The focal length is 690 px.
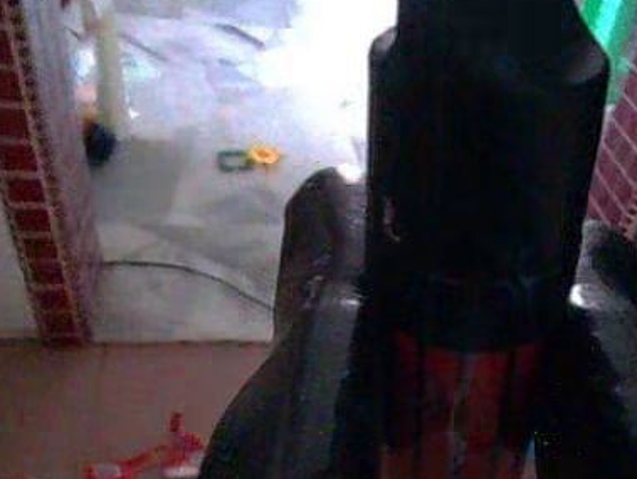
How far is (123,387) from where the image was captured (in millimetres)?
1058

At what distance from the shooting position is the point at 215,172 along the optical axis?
4.982 ft

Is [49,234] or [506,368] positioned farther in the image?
[49,234]

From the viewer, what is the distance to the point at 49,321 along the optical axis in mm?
1093

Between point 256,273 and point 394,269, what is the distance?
3.975 ft

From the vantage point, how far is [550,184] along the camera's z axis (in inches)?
2.48

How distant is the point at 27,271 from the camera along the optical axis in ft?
3.372

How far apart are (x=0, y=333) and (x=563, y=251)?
1178mm

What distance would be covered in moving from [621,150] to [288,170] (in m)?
0.726

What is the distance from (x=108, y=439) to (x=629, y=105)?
94.7cm

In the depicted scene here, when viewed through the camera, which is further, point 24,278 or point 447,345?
point 24,278

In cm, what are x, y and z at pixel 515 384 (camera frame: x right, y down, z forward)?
(2.2, 1.6, 7.6)

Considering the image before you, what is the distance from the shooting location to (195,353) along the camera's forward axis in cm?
111.9

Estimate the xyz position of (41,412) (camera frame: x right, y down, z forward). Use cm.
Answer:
(-38.6, 24.4, 101.8)

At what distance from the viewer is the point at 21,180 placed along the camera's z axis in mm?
926

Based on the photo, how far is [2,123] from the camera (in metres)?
0.876

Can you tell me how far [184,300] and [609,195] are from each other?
75.4 cm

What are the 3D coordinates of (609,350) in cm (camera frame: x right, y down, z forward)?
(3.1, 1.2, 7.0)

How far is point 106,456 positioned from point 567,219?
3.281ft

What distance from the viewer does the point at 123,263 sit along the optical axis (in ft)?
4.180
